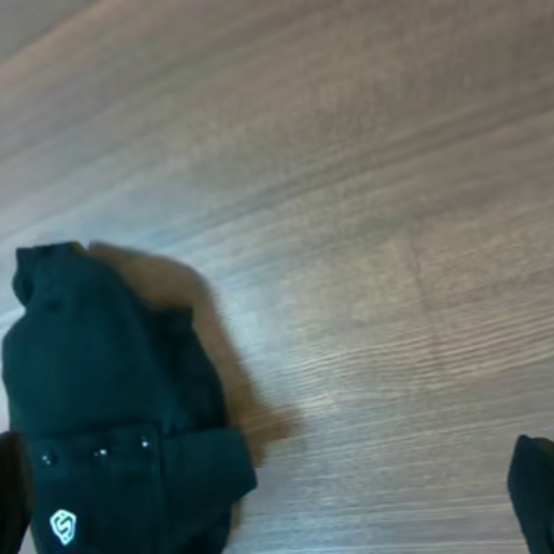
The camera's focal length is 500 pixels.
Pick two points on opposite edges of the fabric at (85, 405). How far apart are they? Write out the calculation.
True size: about 15.3 cm
Edges: (11, 418), (219, 384)
Size in pixels = sqrt((219 - 11)^2 + (418 - 384)^2) = 211 px
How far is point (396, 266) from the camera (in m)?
0.327
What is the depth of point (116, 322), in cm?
34.0
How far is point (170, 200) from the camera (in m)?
0.392
